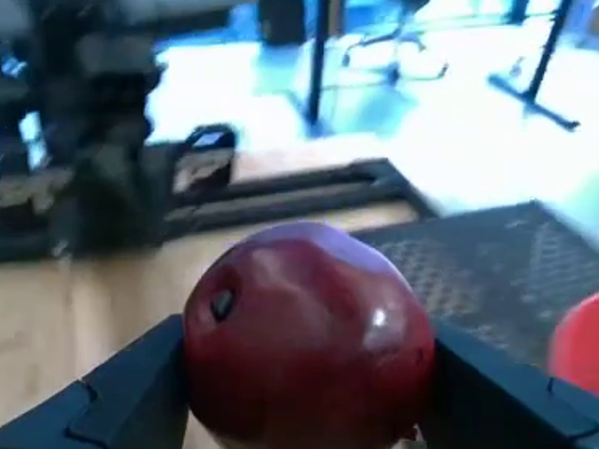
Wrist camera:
> How far away does pixel (20, 111) sit from the point where this was shot (inches)? No need to be exact. Tell me briefly.
Pixel (20, 111) is at a depth of 30 in.
> For my depth test, please say which of pixel (263, 160) and pixel (469, 255) is the farther object. Tell me briefly.
Of the two, pixel (263, 160) and pixel (469, 255), the farther is pixel (263, 160).
> Am I right that pixel (363, 404) is closer to the camera than pixel (256, 118), or not?
Yep
> In this picture, how far from the camera is pixel (403, 24) (inches)? No need to be exact. Tell me briefly.
Pixel (403, 24) is at a depth of 144 in.
